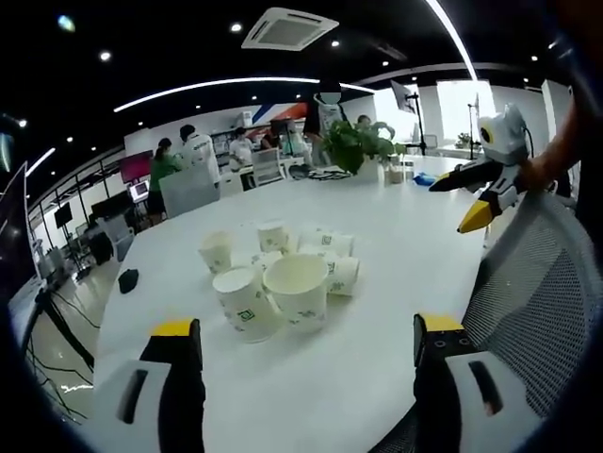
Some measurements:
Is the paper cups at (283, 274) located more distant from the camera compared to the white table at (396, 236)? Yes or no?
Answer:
no
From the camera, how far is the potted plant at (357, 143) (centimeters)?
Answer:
75.9 cm
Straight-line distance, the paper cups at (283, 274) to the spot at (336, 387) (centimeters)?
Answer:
14.5 cm
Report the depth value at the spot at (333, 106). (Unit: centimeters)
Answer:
162.8 cm
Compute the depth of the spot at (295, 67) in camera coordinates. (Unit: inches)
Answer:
139.3 in
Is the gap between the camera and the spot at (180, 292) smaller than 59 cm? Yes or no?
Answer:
yes
